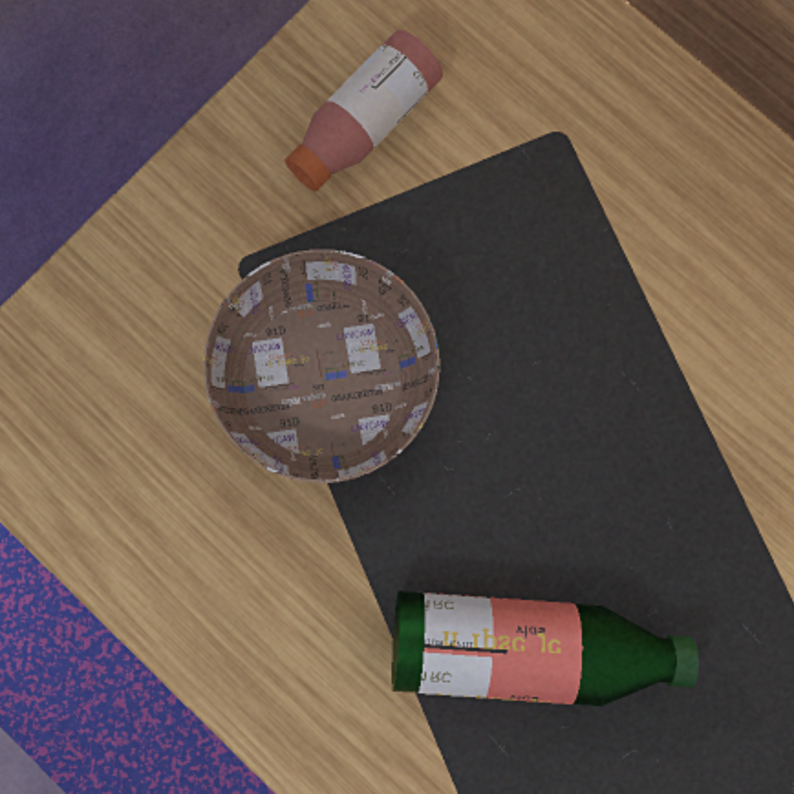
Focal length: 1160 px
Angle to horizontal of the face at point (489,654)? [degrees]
Roughly 4°
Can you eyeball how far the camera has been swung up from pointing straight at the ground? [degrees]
Roughly 9°
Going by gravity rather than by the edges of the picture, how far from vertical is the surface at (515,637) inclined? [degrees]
Roughly 74°
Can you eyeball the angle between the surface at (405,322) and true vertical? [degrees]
Roughly 24°
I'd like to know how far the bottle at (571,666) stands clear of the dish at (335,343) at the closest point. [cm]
Roughly 7.4 cm
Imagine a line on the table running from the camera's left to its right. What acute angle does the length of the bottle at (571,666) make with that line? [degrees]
Roughly 3°
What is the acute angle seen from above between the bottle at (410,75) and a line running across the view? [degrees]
Roughly 48°
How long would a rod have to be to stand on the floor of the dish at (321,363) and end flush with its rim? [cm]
Roughly 5.5 cm
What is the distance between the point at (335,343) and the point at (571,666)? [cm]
Roughly 25.2 cm
